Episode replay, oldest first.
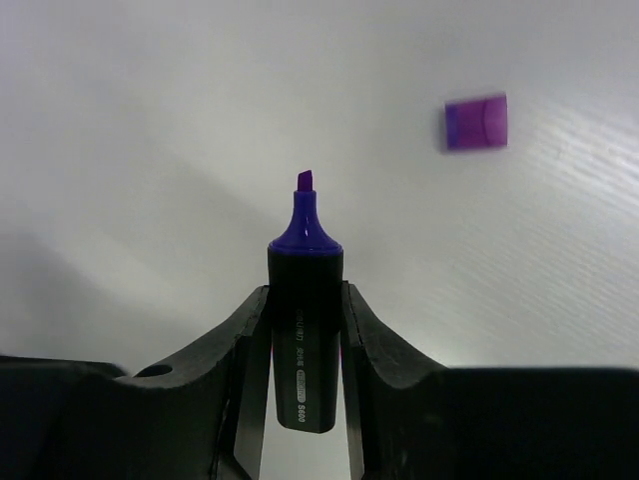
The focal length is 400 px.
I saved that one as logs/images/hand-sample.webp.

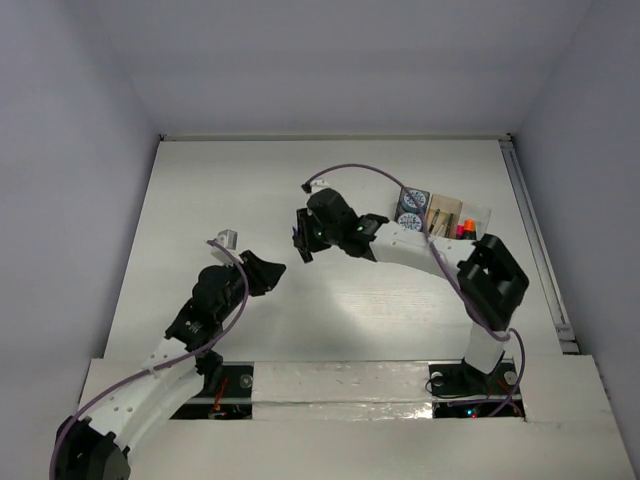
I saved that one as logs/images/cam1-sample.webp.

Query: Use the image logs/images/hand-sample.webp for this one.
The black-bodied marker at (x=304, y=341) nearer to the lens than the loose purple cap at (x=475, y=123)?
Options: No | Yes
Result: Yes
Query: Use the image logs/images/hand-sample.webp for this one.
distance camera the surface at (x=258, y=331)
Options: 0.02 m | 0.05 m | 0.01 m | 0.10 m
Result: 0.10 m
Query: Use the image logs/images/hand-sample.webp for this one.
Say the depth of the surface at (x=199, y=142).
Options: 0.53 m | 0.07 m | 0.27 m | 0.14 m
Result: 0.27 m
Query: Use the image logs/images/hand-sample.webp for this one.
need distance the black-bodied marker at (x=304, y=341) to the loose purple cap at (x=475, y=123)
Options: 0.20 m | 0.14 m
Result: 0.14 m
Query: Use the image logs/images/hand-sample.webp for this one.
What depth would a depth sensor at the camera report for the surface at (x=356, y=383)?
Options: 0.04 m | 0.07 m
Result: 0.07 m
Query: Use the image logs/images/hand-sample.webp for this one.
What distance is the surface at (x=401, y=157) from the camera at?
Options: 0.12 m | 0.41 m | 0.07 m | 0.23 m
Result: 0.23 m
